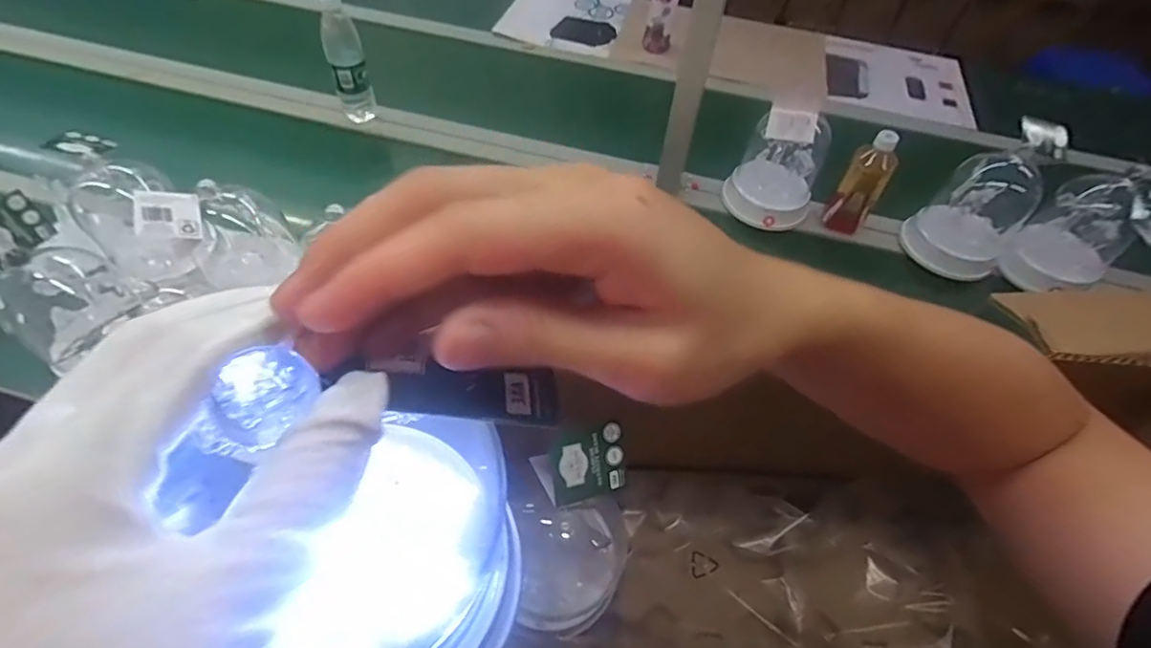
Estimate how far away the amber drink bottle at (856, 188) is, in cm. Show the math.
Edge pixels: (891, 130), (836, 232)
Physical span ≈ 19.0 cm
Span in the image = √((891 − 836)² + (232 − 130)²) = 116 px
Focal length ≈ 560 px
Distance from the camera = focal length × physical span / span in the image = 560 × 19.0 / 116 = 91.7 cm
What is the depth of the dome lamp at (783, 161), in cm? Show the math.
Edge pixels: (794, 109), (756, 229)
Physical span ≈ 21.0 cm
Span in the image = √((794 − 756)² + (229 − 109)²) = 126 px
Distance from the camera = focal length × physical span / span in the image = 560 × 21.0 / 126 = 93.3 cm
